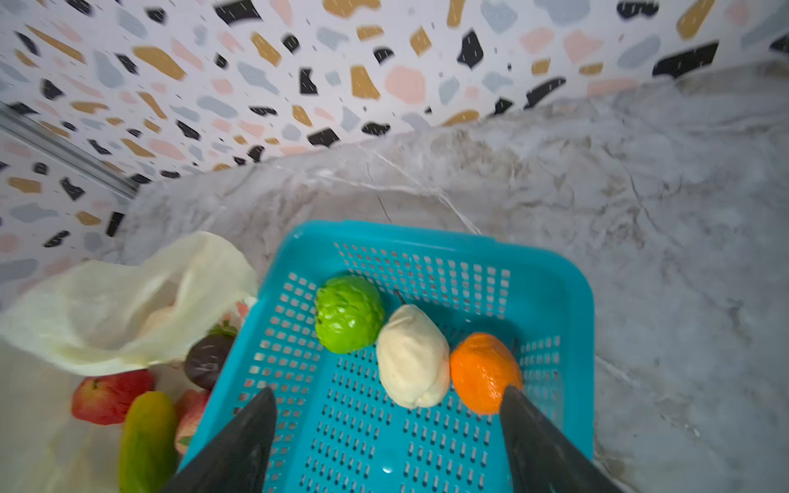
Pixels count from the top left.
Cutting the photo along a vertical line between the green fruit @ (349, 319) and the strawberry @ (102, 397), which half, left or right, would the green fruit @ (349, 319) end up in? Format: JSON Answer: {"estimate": "right"}
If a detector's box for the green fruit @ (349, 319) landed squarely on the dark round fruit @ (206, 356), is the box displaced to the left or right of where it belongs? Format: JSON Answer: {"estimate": "left"}
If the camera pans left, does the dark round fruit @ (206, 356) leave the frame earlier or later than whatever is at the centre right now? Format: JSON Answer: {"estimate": "later"}
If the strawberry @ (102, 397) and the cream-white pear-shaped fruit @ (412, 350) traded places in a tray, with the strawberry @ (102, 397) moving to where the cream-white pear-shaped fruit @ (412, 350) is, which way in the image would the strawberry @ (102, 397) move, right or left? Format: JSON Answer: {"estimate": "right"}
